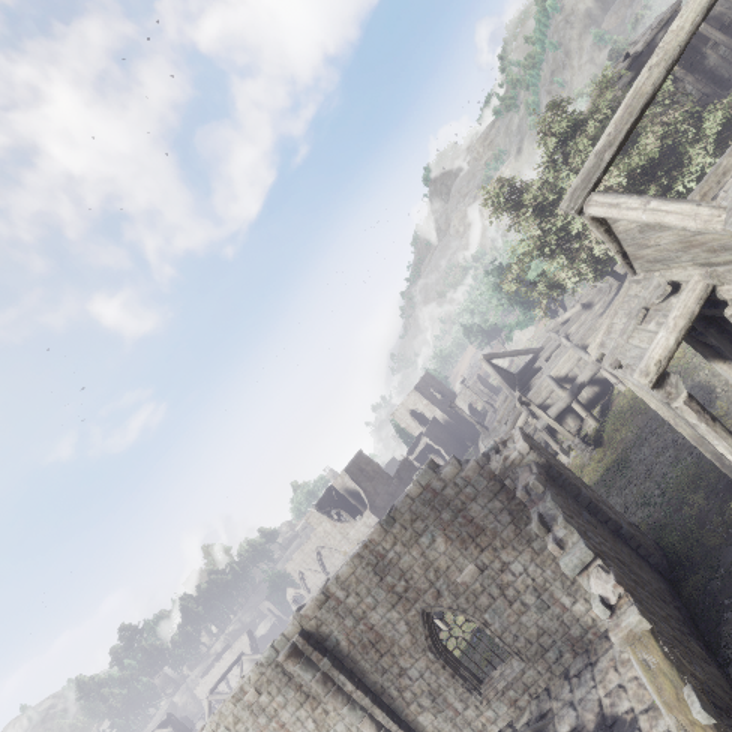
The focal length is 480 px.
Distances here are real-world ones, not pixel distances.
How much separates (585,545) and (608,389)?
17.6 m

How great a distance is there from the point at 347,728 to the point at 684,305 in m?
17.0

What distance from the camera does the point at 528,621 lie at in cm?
1482

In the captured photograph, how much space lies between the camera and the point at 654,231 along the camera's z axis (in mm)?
8074

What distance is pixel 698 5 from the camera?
7417 mm

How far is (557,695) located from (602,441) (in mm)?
12167

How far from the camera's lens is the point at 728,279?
7855mm

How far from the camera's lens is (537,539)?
1441cm

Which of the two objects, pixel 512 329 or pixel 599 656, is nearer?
pixel 599 656

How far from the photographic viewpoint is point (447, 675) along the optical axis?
1583cm

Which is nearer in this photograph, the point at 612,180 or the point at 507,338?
the point at 612,180

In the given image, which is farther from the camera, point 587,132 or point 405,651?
point 587,132

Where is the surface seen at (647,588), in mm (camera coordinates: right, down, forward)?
(6809, 5290, 11497)

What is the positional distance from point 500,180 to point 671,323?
1467cm

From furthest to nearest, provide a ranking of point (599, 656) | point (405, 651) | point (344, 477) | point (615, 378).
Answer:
1. point (344, 477)
2. point (615, 378)
3. point (405, 651)
4. point (599, 656)

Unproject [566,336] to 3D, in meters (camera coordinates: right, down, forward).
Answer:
(13.38, -2.02, 30.69)

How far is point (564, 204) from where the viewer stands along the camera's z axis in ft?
28.9

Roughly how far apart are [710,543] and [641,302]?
278 inches

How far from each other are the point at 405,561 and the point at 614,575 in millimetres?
6625

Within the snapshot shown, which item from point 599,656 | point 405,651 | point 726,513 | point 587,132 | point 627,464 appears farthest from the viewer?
point 627,464

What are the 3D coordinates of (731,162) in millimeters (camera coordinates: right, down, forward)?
(9647, -5353, 11504)

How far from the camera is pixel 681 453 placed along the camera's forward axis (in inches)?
661

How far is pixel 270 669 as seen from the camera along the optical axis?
686 inches
